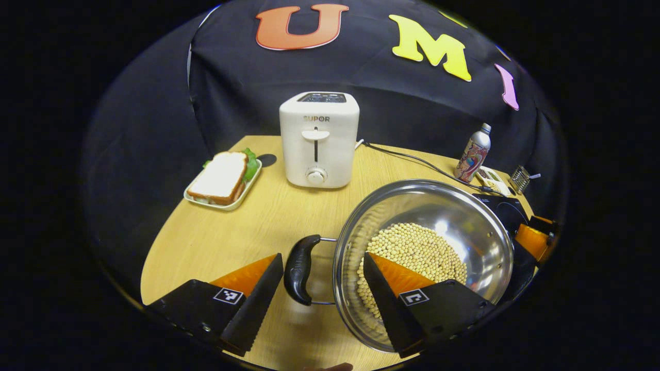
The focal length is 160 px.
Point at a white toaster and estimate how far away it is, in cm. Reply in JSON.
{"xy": [319, 114], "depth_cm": 18.9}
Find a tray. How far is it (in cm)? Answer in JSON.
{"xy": [228, 207], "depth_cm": 21.5}
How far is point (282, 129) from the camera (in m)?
0.213
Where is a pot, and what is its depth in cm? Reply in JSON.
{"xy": [425, 202], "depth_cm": 20.4}
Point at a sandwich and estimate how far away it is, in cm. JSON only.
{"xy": [216, 188], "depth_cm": 21.7}
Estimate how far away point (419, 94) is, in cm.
39.8
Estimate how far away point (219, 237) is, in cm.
19.1
